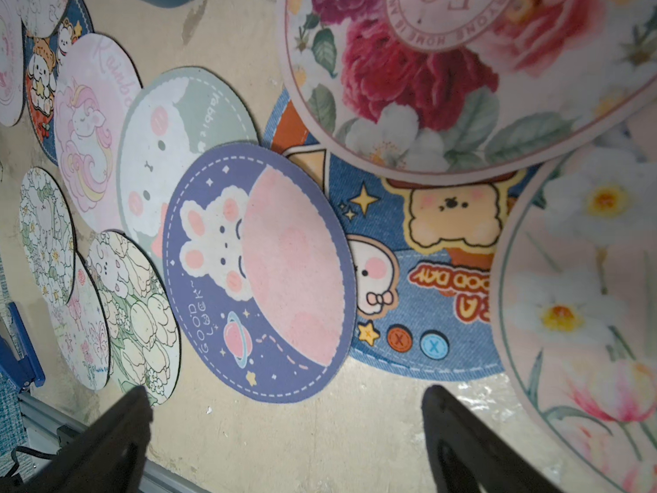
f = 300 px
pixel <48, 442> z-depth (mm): 478
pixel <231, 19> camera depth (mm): 185
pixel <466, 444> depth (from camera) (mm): 80
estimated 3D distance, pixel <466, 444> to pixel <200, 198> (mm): 211
